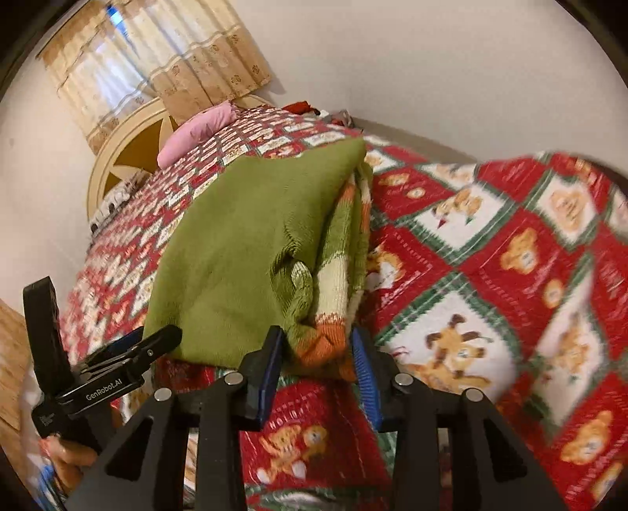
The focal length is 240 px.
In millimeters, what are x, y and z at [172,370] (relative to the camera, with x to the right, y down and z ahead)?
(-136, 93, 185)

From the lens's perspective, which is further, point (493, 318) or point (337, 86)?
point (337, 86)

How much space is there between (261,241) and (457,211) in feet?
0.536

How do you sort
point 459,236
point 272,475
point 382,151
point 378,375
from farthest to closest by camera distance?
point 382,151 → point 459,236 → point 272,475 → point 378,375

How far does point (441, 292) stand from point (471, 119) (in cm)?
117.9

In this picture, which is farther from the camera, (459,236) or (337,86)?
(337,86)

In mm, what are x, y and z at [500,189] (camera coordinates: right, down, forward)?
(171, -76, 167)

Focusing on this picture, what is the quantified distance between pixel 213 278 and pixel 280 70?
196.2 cm

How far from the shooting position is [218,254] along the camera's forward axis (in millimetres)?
199

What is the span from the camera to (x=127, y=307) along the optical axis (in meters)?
0.313

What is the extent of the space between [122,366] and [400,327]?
186 mm

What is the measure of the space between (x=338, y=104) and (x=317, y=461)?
2210 millimetres

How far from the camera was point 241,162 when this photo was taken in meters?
0.313

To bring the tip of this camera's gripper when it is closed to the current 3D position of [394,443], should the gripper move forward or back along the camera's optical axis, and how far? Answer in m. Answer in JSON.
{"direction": "back", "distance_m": 0.036}

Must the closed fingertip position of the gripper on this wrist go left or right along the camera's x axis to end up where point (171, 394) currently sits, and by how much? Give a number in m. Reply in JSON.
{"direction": "left", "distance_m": 0.050}

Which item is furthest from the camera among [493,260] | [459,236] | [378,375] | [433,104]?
[433,104]

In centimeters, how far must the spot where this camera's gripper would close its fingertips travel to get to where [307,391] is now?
4.1

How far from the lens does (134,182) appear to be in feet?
4.298

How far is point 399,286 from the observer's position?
15.7 cm

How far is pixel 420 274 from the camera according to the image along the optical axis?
0.155m

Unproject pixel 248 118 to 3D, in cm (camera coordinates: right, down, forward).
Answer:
(-35.0, -79.4, 103.9)

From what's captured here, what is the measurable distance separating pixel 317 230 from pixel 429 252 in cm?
8.3

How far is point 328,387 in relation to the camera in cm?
13.6

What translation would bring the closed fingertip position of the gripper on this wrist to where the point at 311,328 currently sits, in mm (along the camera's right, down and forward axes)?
(-4, -7, -5)

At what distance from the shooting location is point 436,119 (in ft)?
3.334

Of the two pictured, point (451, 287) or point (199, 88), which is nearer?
point (451, 287)

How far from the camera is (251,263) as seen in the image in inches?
7.09
